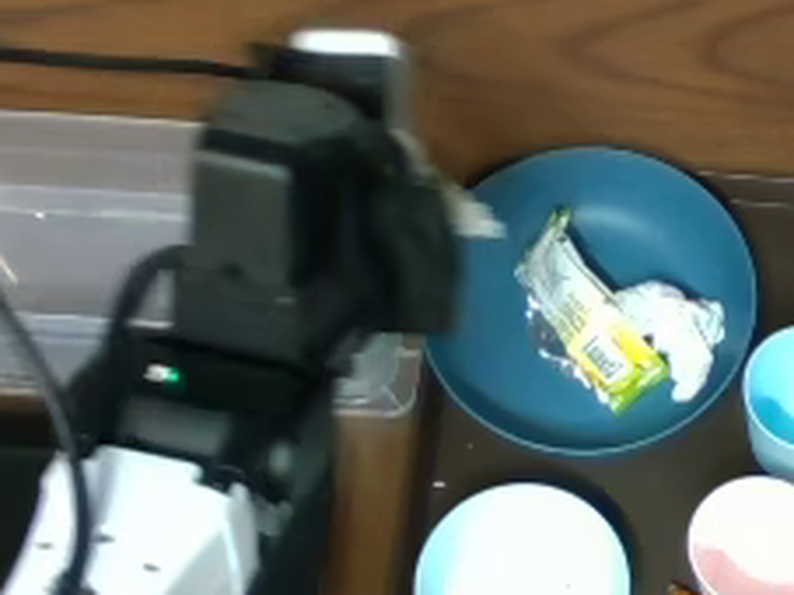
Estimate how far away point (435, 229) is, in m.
0.690
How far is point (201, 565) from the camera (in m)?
0.519
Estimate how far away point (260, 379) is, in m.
0.557
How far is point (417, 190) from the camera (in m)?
0.688
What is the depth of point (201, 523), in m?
0.517
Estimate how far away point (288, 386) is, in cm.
55.9
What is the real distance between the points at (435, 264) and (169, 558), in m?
0.235
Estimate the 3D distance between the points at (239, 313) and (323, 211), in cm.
4.8
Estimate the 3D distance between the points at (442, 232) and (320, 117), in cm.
11.5
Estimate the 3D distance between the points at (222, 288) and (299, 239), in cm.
3.3
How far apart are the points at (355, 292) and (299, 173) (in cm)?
9.0
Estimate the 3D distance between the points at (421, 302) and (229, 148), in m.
0.167
